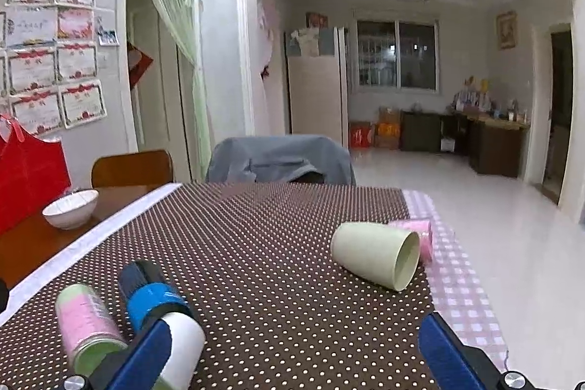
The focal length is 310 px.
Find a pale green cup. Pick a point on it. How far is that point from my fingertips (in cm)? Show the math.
Where the fingertips would meet: pixel (297, 317), depth ≈ 12.9 cm
Pale green cup: pixel (376, 253), depth ≈ 35.8 cm
Forward = object depth - fingertip depth = 35.8 - 12.9 = 22.9 cm
Right of the fingertips ≈ 9.6 cm
Down from the fingertips ≈ -1.2 cm
Straight-line distance = √(forward² + right² + down²) = √(22.9² + 9.6² + (-1.2)²) = 24.9 cm
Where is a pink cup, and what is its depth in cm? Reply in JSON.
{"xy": [425, 237], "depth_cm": 39.0}
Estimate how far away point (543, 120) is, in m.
2.622
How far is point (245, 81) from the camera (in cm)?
218.3
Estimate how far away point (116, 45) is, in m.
1.221
